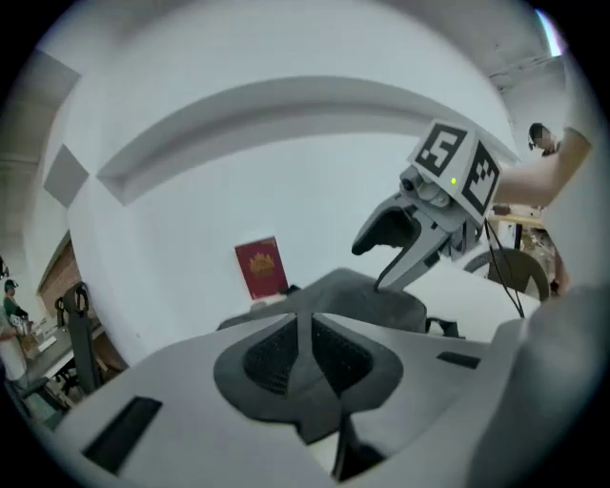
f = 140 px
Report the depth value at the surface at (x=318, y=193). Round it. 56 cm
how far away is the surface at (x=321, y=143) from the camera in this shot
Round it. 52 cm
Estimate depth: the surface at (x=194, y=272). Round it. 53 cm
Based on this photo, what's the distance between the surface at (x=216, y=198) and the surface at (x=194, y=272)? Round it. 33 cm
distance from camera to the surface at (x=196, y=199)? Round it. 48 cm
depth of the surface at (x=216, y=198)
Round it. 50 cm
